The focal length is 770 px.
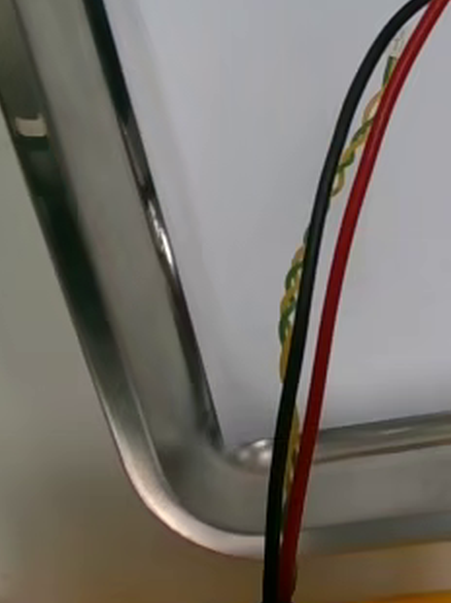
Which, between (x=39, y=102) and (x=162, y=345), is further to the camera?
(x=162, y=345)

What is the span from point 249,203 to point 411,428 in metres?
0.086

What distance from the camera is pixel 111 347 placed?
8.39 inches

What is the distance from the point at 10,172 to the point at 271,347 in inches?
3.75

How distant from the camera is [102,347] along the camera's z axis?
21.3cm

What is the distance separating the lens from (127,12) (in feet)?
0.676

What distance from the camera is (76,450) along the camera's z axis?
0.272 meters

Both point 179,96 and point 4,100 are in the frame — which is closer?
point 4,100

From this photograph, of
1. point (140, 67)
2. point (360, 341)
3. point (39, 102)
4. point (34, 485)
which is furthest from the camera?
point (34, 485)

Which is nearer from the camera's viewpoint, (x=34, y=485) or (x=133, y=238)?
(x=133, y=238)

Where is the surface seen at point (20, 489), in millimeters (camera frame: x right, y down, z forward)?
(-72, 66, 282)

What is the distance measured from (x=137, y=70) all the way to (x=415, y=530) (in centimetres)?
15.1

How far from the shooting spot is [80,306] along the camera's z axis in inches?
8.21

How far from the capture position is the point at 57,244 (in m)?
0.203

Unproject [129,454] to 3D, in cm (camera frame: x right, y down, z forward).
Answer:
(-2.7, 4.3, 22.5)

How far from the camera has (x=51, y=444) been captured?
0.273 meters

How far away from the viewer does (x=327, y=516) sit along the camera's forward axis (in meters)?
0.228

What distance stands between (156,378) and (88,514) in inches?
3.25

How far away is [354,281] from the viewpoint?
0.224m

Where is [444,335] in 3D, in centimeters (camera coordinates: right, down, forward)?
(6.5, 1.0, 22.6)

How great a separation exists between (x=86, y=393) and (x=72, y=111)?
0.334 ft

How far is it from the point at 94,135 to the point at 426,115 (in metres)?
0.089

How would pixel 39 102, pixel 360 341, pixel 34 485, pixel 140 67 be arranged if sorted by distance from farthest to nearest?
pixel 34 485
pixel 360 341
pixel 140 67
pixel 39 102
